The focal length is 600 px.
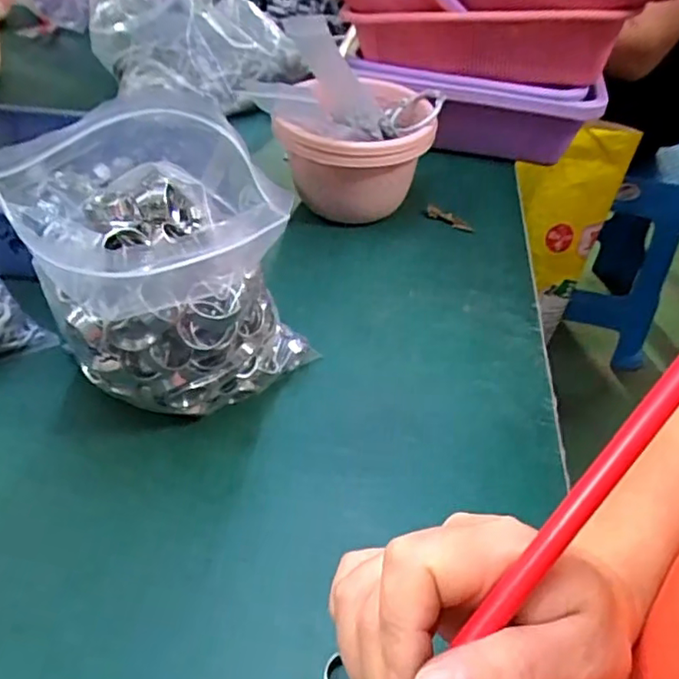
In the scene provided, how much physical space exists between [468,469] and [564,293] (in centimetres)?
74.9

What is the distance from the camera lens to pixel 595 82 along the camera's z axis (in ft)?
1.843

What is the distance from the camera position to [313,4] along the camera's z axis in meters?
0.838

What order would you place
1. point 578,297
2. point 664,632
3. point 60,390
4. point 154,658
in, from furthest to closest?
1. point 578,297
2. point 60,390
3. point 154,658
4. point 664,632

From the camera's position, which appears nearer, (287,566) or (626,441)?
(626,441)

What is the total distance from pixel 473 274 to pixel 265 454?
255 millimetres

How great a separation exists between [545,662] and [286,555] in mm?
203

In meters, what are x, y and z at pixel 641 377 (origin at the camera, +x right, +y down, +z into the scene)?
(0.680, 0.086, 1.320)

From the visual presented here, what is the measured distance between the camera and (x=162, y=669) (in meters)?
0.300

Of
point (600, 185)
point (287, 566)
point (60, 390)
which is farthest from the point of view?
point (600, 185)

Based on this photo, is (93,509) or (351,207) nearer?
(93,509)

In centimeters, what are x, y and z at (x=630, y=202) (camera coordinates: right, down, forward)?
(54.5, -25.7, 109.8)

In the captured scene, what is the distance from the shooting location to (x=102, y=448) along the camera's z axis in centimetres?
39.7

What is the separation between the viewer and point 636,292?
1.258 m

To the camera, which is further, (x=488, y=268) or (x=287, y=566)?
(x=488, y=268)

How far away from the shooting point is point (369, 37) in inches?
24.12

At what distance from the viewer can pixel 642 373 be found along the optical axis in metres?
1.322

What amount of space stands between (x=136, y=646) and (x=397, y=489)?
0.555ft

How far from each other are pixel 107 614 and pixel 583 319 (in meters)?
1.162

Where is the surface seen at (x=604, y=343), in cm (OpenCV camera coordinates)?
(58.6, 0.8, 129.7)

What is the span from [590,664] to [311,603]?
0.179 m

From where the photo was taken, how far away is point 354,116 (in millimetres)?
525

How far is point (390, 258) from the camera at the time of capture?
0.541 meters
